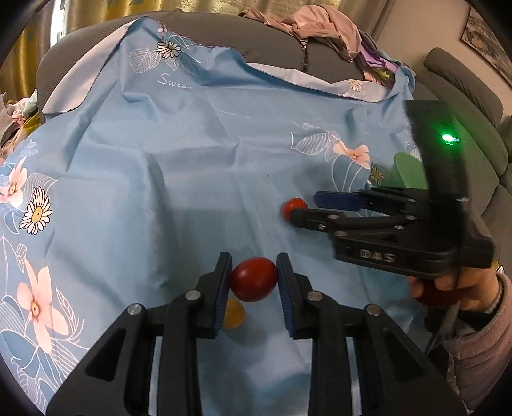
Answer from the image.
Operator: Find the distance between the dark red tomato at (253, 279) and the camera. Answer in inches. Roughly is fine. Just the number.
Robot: 4
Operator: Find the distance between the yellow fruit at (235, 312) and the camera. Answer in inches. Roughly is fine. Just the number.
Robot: 5
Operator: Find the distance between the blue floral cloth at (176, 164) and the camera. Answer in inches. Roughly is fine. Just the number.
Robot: 8
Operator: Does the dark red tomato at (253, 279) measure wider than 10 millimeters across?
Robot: Yes.
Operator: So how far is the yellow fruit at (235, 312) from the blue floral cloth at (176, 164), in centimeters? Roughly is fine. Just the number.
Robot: 16
